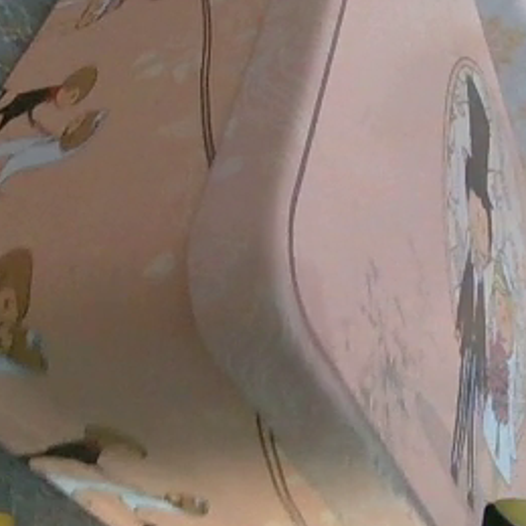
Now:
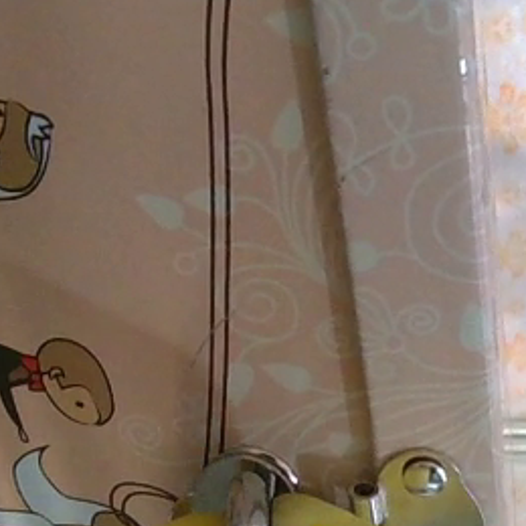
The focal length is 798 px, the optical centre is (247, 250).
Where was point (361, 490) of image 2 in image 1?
moved
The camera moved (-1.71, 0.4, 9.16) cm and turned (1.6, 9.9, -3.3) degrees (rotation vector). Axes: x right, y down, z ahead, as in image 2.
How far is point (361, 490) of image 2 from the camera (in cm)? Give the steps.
In image 1: it moved, so can't triangulate
Depth by eye ≈ 9.8 cm
